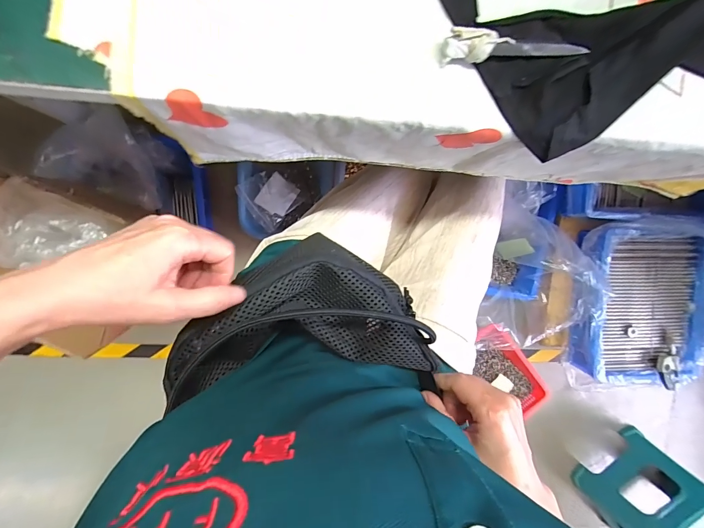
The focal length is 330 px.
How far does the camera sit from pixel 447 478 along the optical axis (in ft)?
0.402

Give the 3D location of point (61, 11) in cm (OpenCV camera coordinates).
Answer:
(-18.7, -16.3, 21.4)

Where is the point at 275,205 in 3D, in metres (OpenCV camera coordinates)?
(-0.207, -0.160, 0.902)

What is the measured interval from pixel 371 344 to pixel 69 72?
28.1 centimetres

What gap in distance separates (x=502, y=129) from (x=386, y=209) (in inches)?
9.88

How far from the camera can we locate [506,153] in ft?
0.983

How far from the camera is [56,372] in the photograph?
0.800 metres

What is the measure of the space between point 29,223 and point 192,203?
0.330 meters

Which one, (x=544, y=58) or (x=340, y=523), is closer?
(x=340, y=523)

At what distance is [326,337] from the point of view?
0.263 m

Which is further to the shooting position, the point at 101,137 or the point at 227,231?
the point at 227,231

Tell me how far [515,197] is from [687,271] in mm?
516

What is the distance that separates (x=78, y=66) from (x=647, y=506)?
1.862 metres

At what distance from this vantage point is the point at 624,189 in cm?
90.5

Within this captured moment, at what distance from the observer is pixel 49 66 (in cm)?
21.5

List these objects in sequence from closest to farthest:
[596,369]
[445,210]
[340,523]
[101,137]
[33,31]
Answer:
[340,523]
[33,31]
[445,210]
[101,137]
[596,369]

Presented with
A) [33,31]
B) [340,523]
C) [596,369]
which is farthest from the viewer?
[596,369]

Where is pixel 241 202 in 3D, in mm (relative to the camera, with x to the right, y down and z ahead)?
(-288, -161, 866)

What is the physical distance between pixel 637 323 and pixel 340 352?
3.319ft

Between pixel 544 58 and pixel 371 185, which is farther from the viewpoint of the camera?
pixel 371 185

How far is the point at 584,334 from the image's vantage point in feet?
2.948

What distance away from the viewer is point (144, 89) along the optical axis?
8.83 inches

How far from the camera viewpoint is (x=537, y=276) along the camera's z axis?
95.1 centimetres
